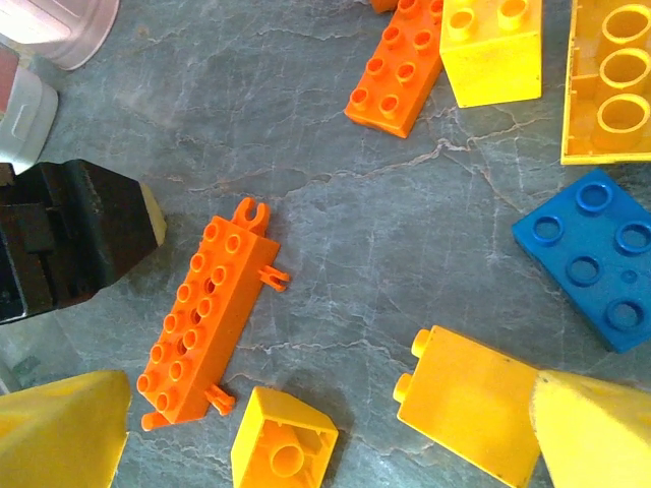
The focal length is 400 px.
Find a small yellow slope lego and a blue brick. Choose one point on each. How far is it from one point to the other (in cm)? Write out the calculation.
Small yellow slope lego: at (283, 445), depth: about 15.0 cm
Blue brick: at (589, 255), depth: about 11.6 cm
Offset in the image plane: about 11.9 cm
Depth offset = 15.0 - 11.6 = 3.4 cm
Straight-line distance = sqrt(offset in the image plane^2 + depth offset^2) = sqrt(11.9^2 + 3.4^2) = 12.4 cm
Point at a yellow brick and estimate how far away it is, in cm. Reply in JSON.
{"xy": [467, 412], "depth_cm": 11.5}
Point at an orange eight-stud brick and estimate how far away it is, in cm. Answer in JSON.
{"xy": [399, 69], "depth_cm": 17.3}
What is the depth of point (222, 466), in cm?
18.6
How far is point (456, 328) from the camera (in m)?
0.151
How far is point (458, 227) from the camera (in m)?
0.160
